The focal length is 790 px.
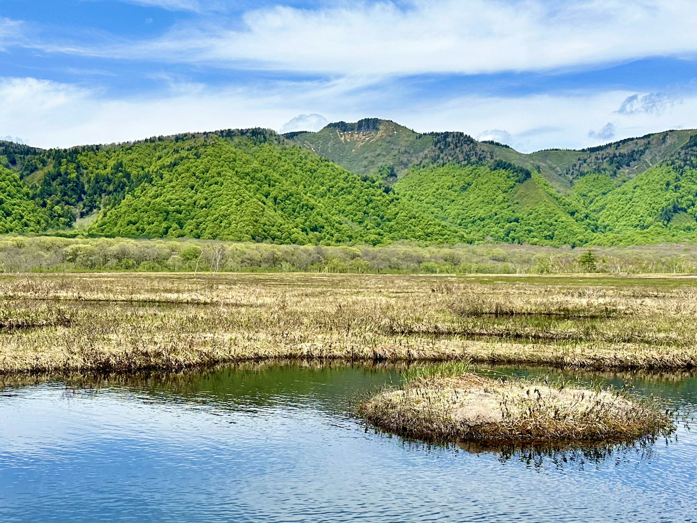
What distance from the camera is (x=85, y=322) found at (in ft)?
191

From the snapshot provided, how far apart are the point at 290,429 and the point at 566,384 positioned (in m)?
14.8

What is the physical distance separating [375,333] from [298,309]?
1628 centimetres

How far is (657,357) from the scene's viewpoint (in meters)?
47.8

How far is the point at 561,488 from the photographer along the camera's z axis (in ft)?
78.2

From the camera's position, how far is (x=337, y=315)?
65.7 meters

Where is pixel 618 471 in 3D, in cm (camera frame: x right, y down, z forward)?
(856, 668, 2595)

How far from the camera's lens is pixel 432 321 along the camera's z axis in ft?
208

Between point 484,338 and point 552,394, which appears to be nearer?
point 552,394

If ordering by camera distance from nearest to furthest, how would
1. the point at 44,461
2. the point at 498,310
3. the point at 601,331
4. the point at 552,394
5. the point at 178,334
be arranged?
the point at 44,461, the point at 552,394, the point at 178,334, the point at 601,331, the point at 498,310

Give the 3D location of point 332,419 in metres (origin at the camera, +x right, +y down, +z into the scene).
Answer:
(-0.69, 6.39, 32.08)

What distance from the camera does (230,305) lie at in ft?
251

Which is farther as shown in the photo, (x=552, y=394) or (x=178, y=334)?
(x=178, y=334)

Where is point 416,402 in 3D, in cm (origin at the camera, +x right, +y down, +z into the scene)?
(270, 572, 3246)

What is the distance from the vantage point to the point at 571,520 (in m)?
21.2

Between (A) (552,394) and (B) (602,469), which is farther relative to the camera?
(A) (552,394)

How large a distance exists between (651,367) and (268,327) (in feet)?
82.5

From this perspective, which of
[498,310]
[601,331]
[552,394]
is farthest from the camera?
[498,310]

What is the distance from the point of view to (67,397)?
35481 mm

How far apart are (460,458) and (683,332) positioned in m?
39.0

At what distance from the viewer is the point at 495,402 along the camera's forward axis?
3231cm

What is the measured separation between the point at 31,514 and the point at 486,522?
11.8m

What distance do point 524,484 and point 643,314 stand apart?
53.3 meters
